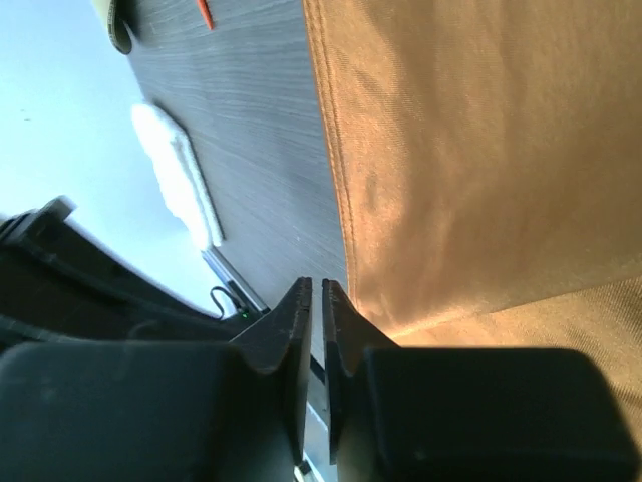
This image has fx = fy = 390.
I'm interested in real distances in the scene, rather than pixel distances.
Operator: Between the spot at pixel (x=68, y=134) and the spot at pixel (x=132, y=319), what's the distance?
Robot: They're about 24.1 inches apart.
Operator: Between the spot at pixel (x=148, y=226) and the spot at pixel (x=428, y=359), what's the distance?
Robot: They're about 31.9 inches apart.
Operator: Between the spot at pixel (x=519, y=223) and the spot at pixel (x=133, y=205), what's the distance?
Robot: They're about 29.2 inches apart.
Operator: Report the depth value at the spot at pixel (x=148, y=226).
Robot: Close to 30.1 inches.
Operator: Looking at this photo, is the spot at pixel (x=68, y=134) or the spot at pixel (x=133, y=205) farther from where the picture was taken?
Robot: My answer is the spot at pixel (x=133, y=205).
